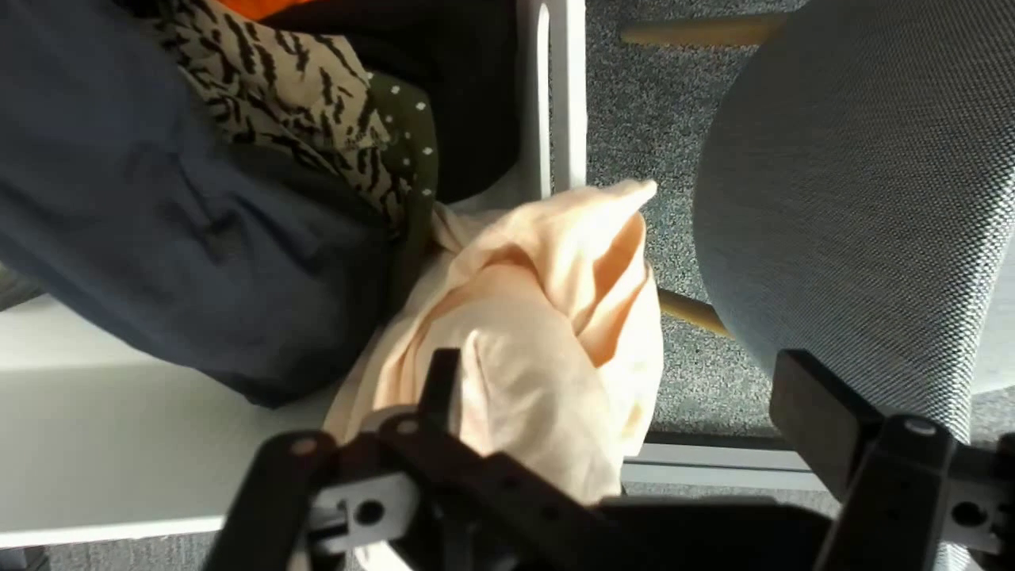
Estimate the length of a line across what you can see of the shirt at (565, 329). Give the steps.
True span ≈ 11.3 cm
Edges: (412, 291), (662, 353)
Apparent span = √((662 - 412)² + (353 - 291)²) = 258 px
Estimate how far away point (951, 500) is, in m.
0.110
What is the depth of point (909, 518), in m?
0.083
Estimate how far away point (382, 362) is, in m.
0.231
